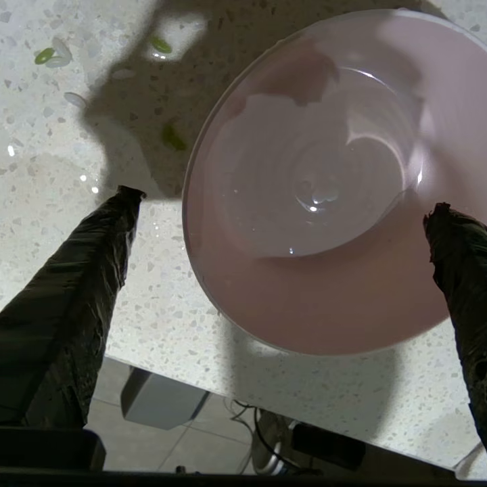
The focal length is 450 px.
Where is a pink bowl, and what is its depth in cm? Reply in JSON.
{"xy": [452, 135], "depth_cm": 16.6}
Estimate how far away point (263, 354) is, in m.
0.251
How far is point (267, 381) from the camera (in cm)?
26.2
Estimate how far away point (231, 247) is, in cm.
18.6
